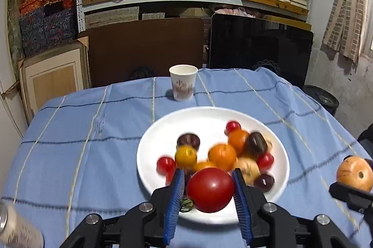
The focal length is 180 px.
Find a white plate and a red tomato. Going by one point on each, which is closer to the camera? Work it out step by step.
White plate: at (151, 139), depth ≈ 31.0 cm
Red tomato: at (211, 190), depth ≈ 10.2 cm
Comparison: 10.2 < 31.0
Closer to the camera: red tomato
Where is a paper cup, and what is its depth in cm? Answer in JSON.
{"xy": [183, 82], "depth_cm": 43.0}
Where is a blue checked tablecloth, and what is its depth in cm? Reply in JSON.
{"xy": [93, 142], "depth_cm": 32.6}
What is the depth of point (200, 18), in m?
1.086
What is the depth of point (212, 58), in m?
1.215
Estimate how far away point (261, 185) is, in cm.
25.0
